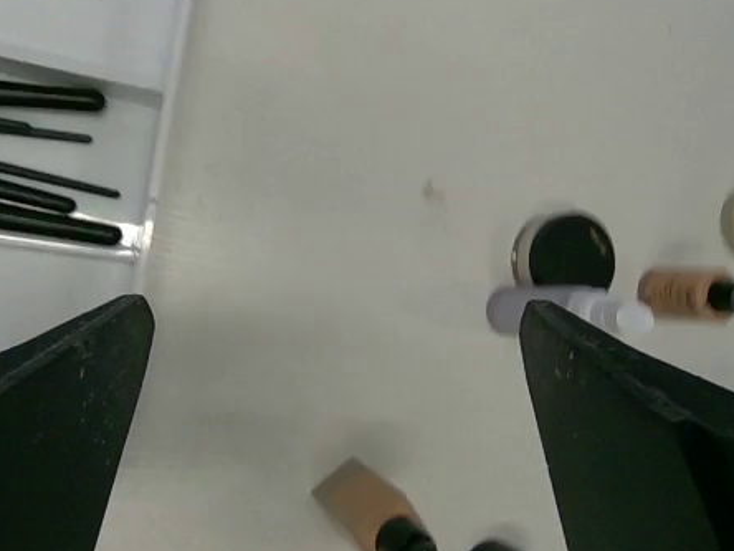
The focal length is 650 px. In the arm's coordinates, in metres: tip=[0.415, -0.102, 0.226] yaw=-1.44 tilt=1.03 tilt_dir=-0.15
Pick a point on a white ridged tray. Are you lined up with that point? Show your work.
White ridged tray: pixel (169, 45)
Going straight down, the gripper lands at: (188, 299)
Gap right in the picture ≈ -0.016 m
Gap up in the picture ≈ 0.131 m
Picture right, in the arm's axes = (cos(yaw), sin(yaw)) = (cos(-1.44), sin(-1.44)) = (0.130, -0.991)
Picture up, in the arm's axes = (-sin(yaw), cos(yaw)) = (0.991, 0.130)
Move = gap right × picture right + gap up × picture up = -0.016 × (0.130, -0.991) + 0.131 × (0.991, 0.130) = (0.128, 0.033) m
Target = tip + move = (0.415, -0.102) + (0.128, 0.033) = (0.543, -0.069) m
Length of the move = √(0.128² + 0.033²) = 0.132 m
Lined up (within 0.02 m)? 0.132 ≥ 0.02, so no
